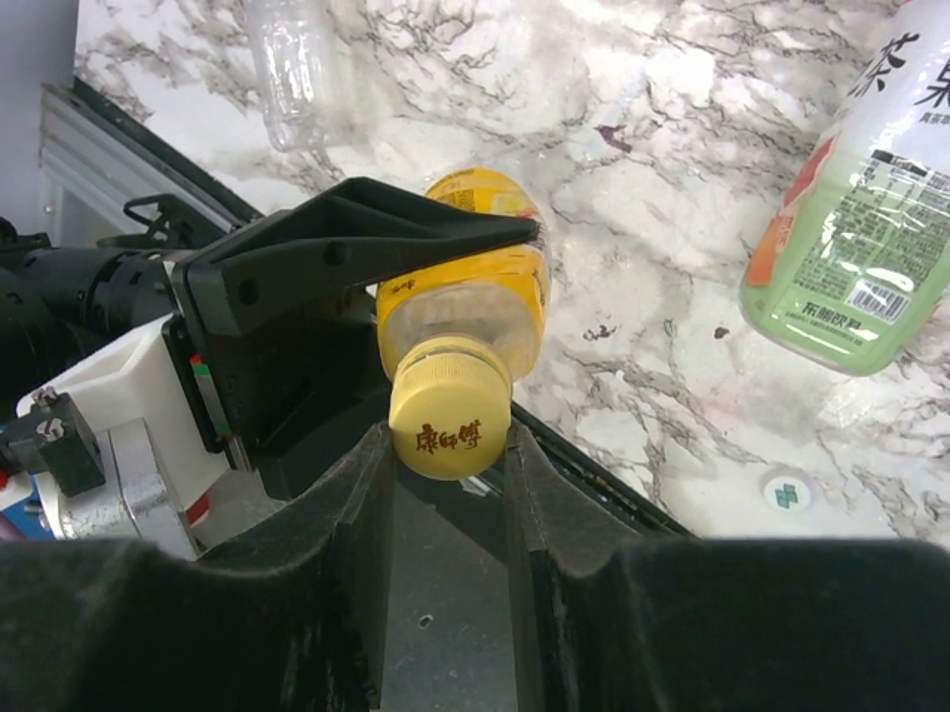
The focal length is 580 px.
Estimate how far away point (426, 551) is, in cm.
57.3
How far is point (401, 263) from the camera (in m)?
0.202
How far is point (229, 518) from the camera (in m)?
0.706
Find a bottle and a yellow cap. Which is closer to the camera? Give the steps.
Bottle: at (846, 281), depth ~ 27.8 cm
Yellow cap: at (450, 408), depth ~ 13.6 cm
Compare the depths: 13.6 < 27.8
Closer to the camera: yellow cap
